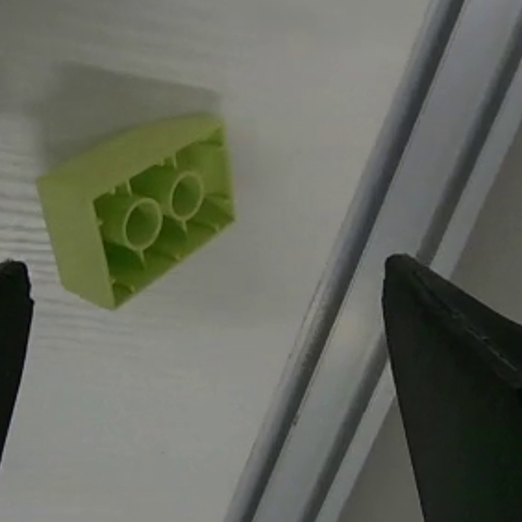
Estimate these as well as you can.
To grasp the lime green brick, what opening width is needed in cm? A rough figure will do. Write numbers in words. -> four centimetres
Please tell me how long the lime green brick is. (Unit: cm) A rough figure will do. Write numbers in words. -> five centimetres
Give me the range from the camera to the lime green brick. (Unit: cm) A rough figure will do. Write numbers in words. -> eighteen centimetres
